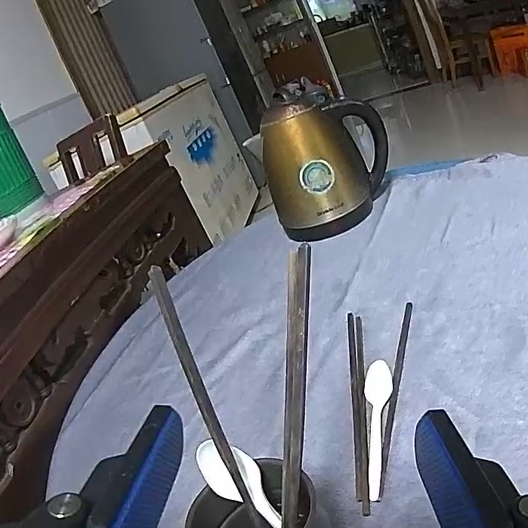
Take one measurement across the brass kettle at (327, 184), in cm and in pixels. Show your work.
True size: about 20.6 cm
Edge pixels: (321, 104), (332, 235)
Size in the image = sqrt((332 - 321)^2 + (235 - 104)^2) = 131 px
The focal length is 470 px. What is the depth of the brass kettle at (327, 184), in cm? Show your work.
Depth = focal length * true size / size in the image = 470 * 20.6 / 131 = 73.9 cm
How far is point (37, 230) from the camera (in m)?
0.711
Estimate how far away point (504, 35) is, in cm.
337.7
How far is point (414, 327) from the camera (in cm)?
47.8
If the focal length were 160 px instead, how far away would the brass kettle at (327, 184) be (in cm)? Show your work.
Depth = focal length * true size / size in the image = 160 * 20.6 / 131 = 25.2 cm
